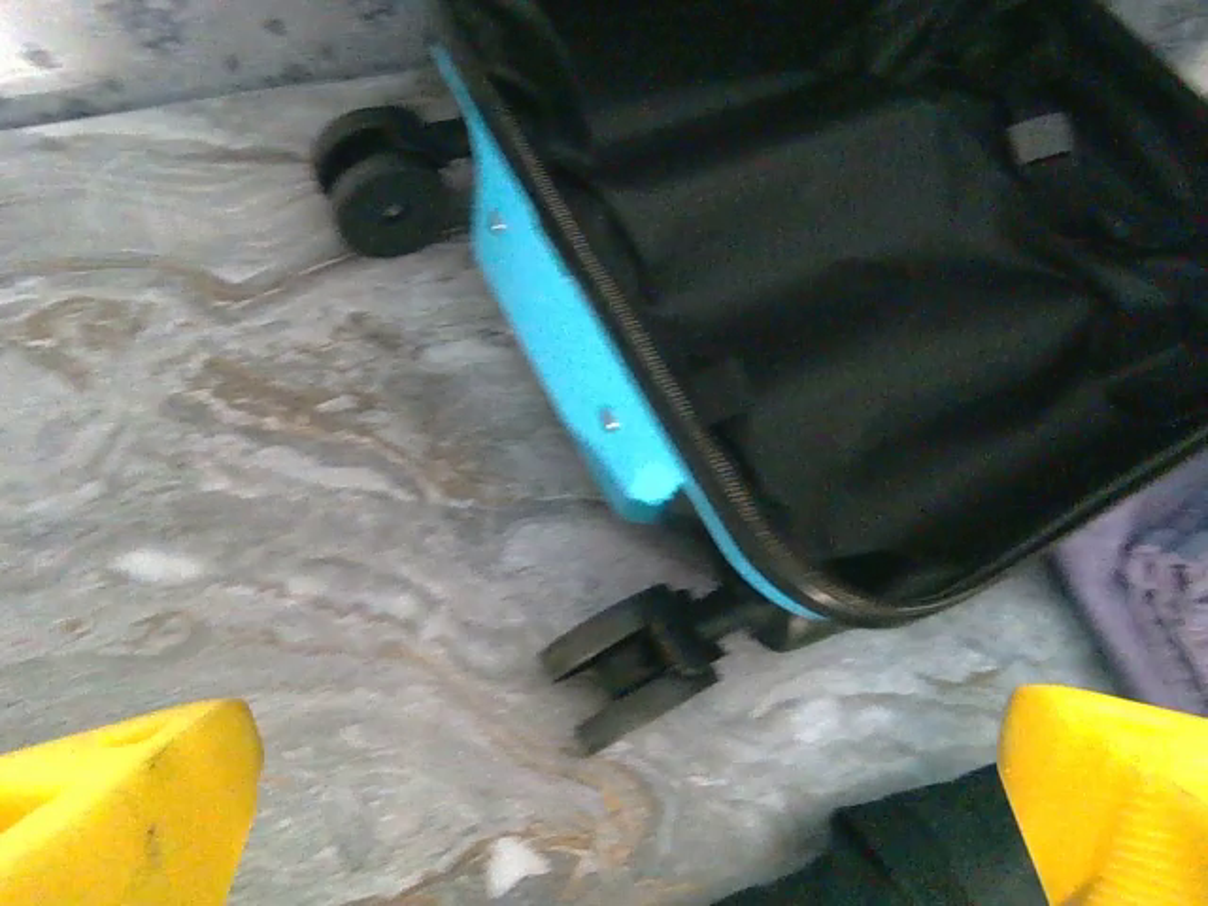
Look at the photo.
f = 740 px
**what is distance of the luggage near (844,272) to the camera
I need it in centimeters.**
37.2

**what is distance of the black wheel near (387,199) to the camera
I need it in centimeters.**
34.0

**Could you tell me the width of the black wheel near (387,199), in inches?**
2.0

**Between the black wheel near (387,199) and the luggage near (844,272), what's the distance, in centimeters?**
22.4

